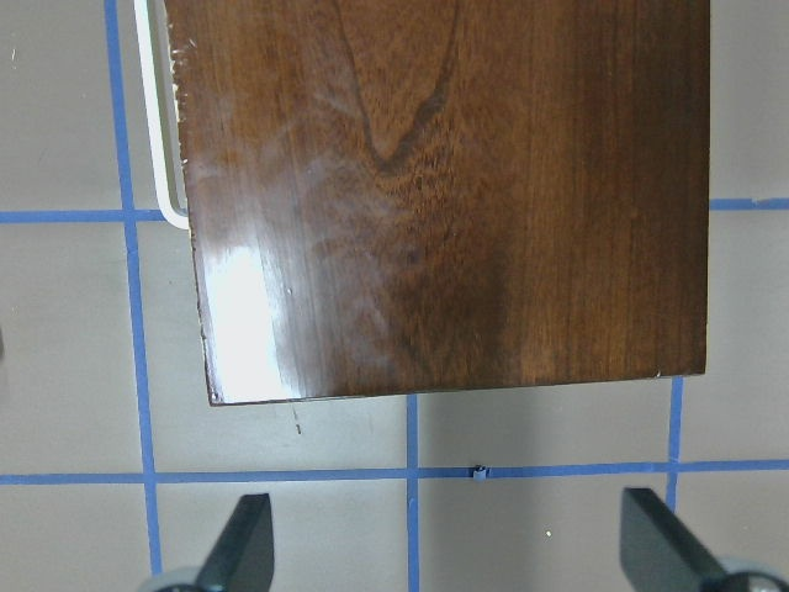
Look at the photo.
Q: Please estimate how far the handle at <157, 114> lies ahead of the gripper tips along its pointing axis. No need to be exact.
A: roughly 0.20 metres
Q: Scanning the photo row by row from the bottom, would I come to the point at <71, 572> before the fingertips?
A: yes
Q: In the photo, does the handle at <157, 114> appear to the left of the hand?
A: yes
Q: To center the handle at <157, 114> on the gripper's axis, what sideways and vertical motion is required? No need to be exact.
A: left by 0.16 metres, up by 0.15 metres
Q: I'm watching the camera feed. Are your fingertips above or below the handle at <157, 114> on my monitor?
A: below
